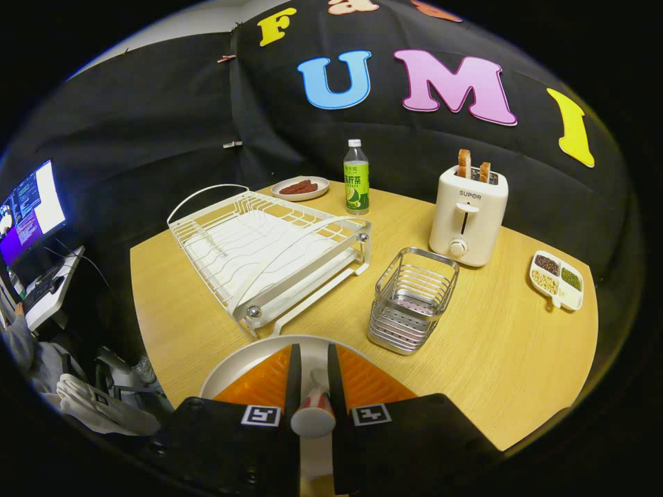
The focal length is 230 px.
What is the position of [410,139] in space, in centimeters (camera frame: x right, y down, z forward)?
(24.3, -37.9, 57.8)

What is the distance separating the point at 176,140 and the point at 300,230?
0.819 meters

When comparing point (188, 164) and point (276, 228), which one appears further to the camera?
point (188, 164)

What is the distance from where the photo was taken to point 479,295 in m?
0.290

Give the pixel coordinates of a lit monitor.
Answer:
(29, 210)

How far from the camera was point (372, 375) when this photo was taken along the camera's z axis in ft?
0.318

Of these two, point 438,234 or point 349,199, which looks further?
point 349,199

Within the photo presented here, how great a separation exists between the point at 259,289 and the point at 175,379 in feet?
0.658

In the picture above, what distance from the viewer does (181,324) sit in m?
0.267

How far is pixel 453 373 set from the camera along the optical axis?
0.188 m

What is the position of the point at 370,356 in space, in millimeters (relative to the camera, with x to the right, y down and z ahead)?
(46, 138, 224)

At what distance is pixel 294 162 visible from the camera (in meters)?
0.890

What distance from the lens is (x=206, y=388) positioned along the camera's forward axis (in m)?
0.146

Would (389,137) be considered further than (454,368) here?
Yes

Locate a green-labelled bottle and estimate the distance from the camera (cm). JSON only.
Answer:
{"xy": [356, 178], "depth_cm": 47.8}

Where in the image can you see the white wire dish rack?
[266, 248]

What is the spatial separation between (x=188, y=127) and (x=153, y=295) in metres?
0.883

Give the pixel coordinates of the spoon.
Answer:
[313, 413]

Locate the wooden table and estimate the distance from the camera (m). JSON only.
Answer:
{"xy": [490, 359], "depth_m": 0.192}

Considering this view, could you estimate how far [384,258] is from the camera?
1.288 feet

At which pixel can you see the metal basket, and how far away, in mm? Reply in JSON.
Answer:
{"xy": [414, 300], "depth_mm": 274}

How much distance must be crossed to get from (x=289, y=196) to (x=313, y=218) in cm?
14.4

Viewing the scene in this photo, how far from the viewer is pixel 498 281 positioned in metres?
0.309
